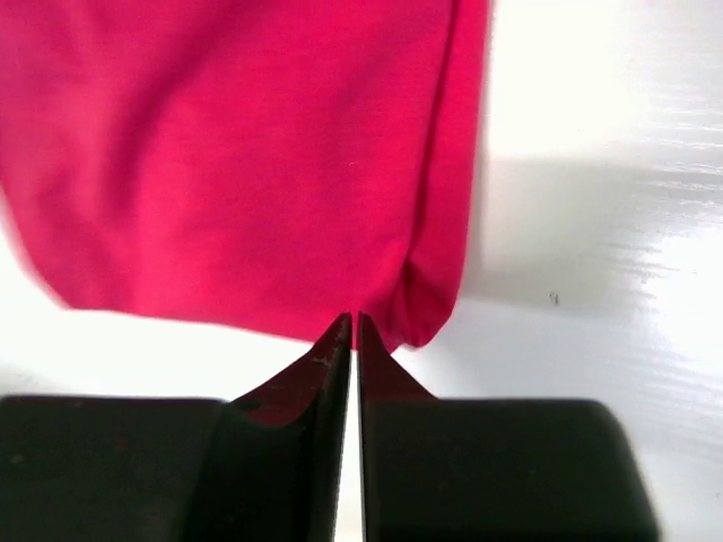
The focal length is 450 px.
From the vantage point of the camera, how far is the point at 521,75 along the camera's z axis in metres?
0.125

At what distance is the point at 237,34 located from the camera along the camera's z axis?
0.444ft

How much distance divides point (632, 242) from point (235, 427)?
0.450 feet

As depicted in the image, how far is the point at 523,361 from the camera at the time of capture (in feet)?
0.544

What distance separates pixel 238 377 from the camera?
217 mm

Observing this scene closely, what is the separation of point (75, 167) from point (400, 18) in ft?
0.457

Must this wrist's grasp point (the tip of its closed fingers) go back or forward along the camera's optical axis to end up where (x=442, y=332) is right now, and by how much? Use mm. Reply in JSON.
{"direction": "forward", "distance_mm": 22}

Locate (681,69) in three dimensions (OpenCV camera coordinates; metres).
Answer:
(0.081, -0.052, 0.114)

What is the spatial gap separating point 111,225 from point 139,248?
0.60 inches

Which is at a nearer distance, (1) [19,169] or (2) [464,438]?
(2) [464,438]

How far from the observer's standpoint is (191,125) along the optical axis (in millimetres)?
153

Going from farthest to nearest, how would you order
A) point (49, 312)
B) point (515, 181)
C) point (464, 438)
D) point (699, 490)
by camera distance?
1. point (49, 312)
2. point (699, 490)
3. point (515, 181)
4. point (464, 438)

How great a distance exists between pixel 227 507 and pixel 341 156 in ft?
0.403

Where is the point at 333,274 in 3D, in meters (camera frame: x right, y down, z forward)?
(-0.014, 0.003, 0.165)

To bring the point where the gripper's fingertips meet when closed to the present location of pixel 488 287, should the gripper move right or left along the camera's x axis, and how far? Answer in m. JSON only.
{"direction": "right", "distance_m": 0.047}

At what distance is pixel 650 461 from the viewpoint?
0.168 metres

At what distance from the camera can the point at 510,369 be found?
0.169 metres

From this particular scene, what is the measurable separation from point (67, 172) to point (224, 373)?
0.111m

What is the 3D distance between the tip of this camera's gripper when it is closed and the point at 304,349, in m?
0.054

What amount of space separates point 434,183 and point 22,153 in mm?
166

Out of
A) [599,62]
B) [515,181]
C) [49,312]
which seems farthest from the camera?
[49,312]

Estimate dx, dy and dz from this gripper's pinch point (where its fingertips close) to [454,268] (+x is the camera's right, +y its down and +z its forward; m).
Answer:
(0.034, -0.019, 0.002)

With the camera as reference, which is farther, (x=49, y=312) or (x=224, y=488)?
(x=49, y=312)

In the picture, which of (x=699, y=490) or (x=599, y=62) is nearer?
(x=599, y=62)

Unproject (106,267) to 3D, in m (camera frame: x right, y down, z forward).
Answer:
(-0.119, 0.000, 0.197)

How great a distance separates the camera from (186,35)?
0.450ft

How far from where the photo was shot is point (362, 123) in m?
0.139
